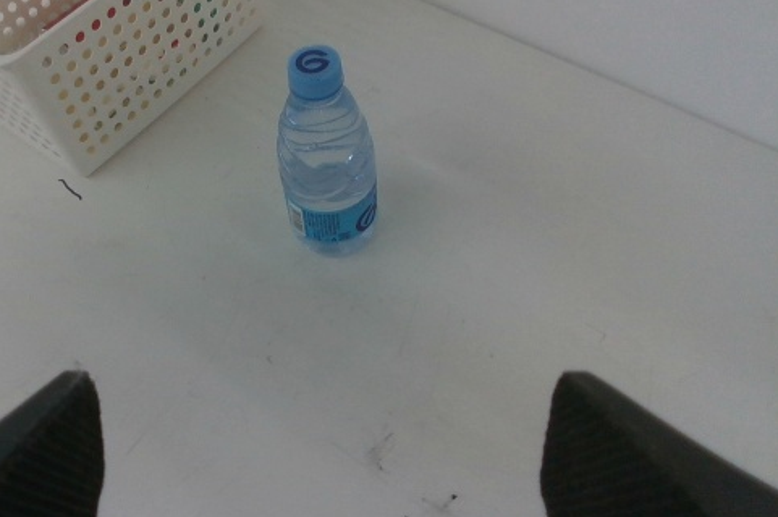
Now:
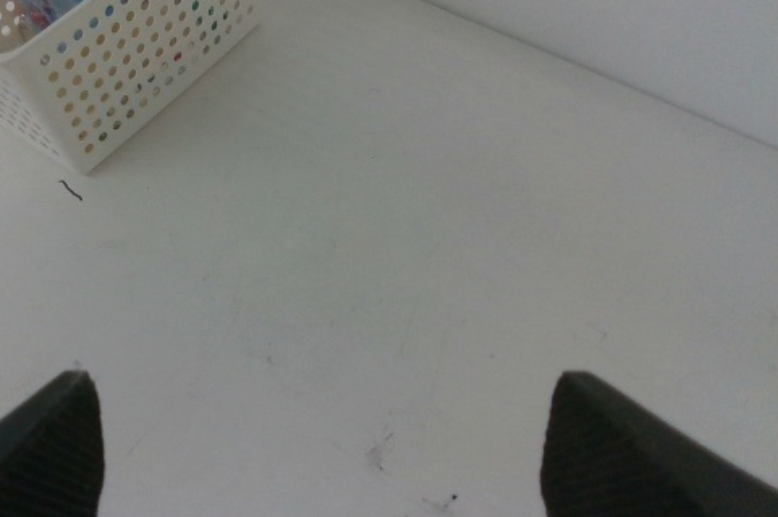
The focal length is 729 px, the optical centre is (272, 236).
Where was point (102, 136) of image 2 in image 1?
[104, 138]
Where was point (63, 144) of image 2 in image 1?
[64, 146]
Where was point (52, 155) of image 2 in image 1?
[53, 156]
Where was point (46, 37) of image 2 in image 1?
[47, 39]
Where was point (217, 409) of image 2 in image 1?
[217, 409]
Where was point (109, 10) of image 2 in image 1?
[111, 12]
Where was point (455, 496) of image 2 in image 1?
[454, 496]
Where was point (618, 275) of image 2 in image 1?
[617, 278]
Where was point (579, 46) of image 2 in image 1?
[578, 49]
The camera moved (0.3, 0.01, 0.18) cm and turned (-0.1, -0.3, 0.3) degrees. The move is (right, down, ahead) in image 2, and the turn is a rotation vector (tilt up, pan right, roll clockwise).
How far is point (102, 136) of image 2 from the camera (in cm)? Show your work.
Same point in image 1: (104, 138)
Lens distortion: small
Without the rotation = (104, 138) rotated by (0.1, 0.3, -0.3) degrees = (107, 138)
Disparity in x = 107 − 102 = 5 px, too small to triangulate
Estimated depth ≈ 59.2 cm
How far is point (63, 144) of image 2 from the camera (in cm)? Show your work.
Same point in image 1: (64, 146)
Lens distortion: small
Without the rotation = (64, 146) rotated by (0.1, 0.3, -0.3) degrees = (68, 146)
Disparity in x = 68 − 63 = 5 px, too small to triangulate
Estimated depth ≈ 56.1 cm
